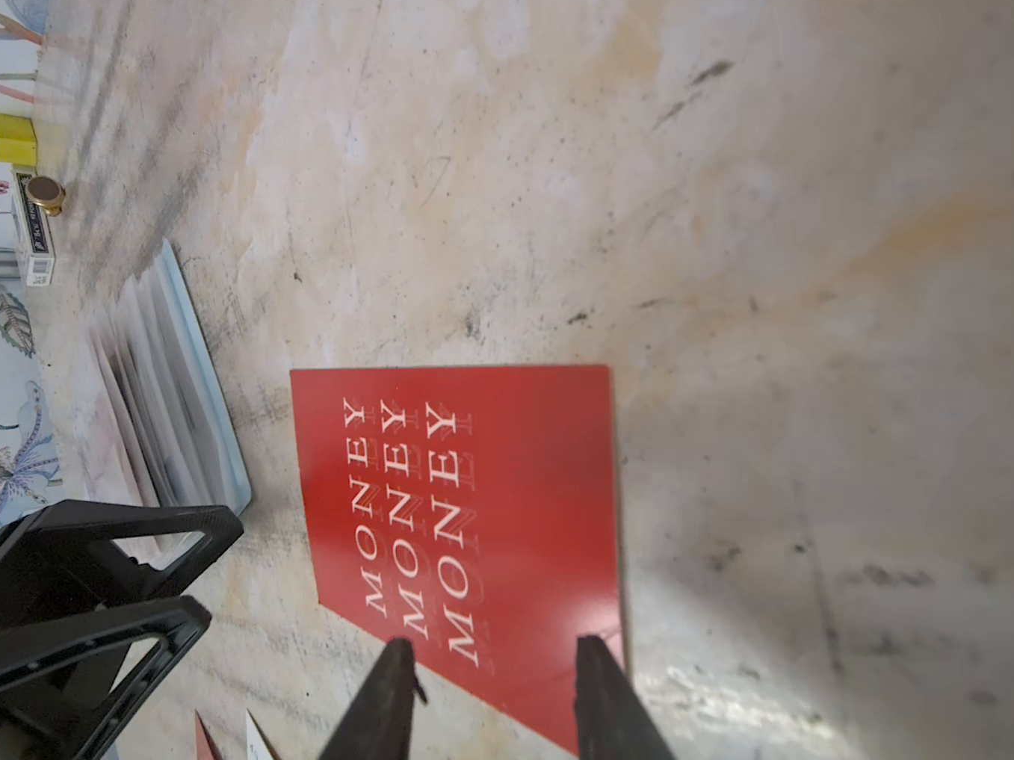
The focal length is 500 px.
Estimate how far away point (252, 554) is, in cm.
25.6
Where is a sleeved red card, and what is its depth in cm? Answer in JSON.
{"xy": [456, 465], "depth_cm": 14.3}
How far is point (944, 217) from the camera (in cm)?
7.0
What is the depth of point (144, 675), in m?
0.18
